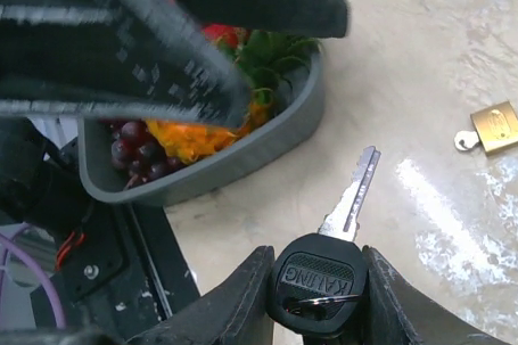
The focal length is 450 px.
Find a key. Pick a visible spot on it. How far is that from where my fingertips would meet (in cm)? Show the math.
Where the fingertips would meet: at (319, 256), depth ≈ 14.9 cm
Key: at (318, 286), depth ≈ 11.1 cm
Ahead = object depth − fingertip depth = 11.1 − 14.9 = -3.8 cm
Right of the fingertips ≈ 0.0 cm
Down from the fingertips ≈ 0.3 cm
Distance = √(ahead² + right² + down²) = √((-3.8)² + 0.0² + 0.3²) = 3.8 cm
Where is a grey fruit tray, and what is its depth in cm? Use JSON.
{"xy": [293, 126], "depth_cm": 37.7}
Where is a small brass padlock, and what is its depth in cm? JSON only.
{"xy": [500, 132], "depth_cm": 34.4}
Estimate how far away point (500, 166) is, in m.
0.344
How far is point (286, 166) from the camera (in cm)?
41.6
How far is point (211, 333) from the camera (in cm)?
7.7
